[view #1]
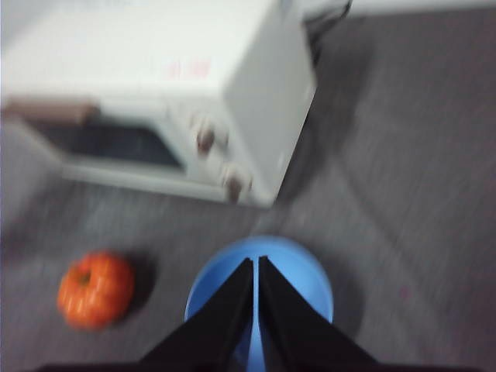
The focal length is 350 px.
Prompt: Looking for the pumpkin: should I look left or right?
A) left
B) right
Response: A)

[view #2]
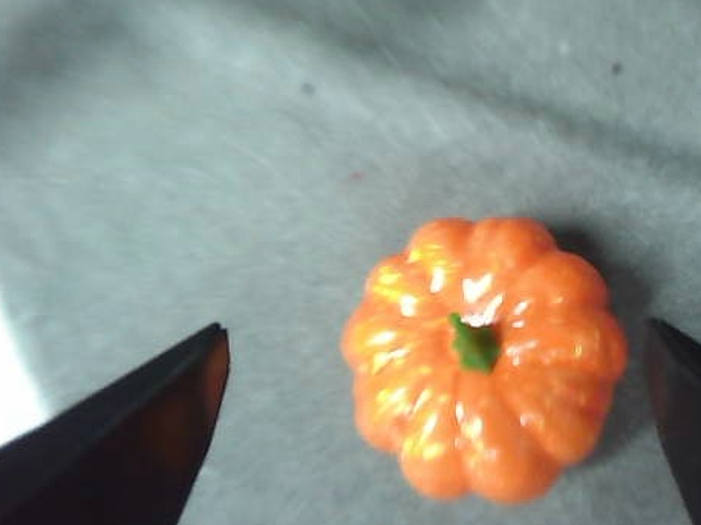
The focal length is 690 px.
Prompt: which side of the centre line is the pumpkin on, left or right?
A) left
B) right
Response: B)

